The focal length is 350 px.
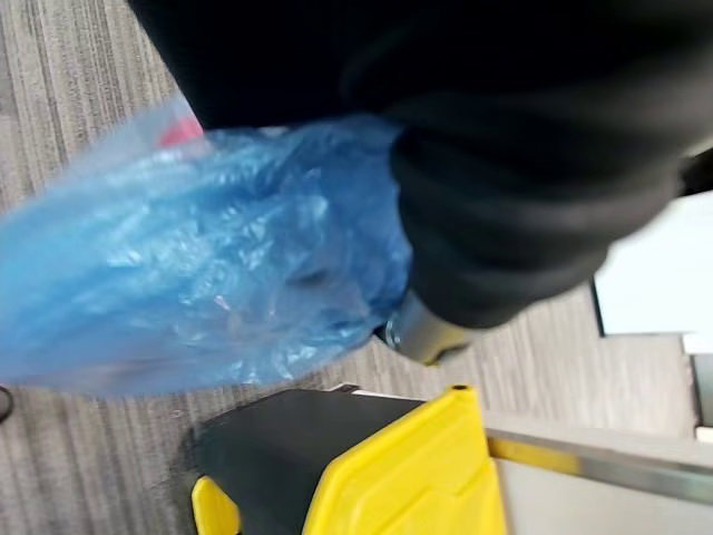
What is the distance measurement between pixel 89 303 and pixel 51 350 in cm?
2.2

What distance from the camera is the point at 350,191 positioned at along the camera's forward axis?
8.7 centimetres

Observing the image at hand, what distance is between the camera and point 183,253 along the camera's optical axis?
8.2 cm

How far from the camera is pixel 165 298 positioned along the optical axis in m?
0.083

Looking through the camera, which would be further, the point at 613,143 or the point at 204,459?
the point at 204,459

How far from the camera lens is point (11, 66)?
0.509 m

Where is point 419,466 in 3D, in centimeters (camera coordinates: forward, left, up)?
(36.7, -5.8, -18.7)

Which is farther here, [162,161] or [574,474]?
[574,474]

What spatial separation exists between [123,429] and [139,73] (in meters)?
0.609

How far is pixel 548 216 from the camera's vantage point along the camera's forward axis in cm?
5.5

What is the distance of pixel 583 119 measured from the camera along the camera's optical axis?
4.5 cm

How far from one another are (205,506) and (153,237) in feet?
2.094

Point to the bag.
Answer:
[201, 269]

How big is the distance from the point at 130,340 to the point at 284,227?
50mm

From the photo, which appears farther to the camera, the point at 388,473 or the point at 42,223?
the point at 388,473

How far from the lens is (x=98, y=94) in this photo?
577 mm

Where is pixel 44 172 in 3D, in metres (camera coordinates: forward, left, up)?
(0.524, 0.483, 0.175)

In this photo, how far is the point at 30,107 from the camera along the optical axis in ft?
1.705
